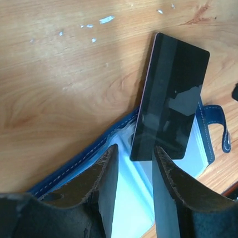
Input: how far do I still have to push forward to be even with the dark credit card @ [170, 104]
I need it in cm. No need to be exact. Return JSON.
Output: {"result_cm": 4}
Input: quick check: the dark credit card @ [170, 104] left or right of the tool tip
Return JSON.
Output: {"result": "right"}
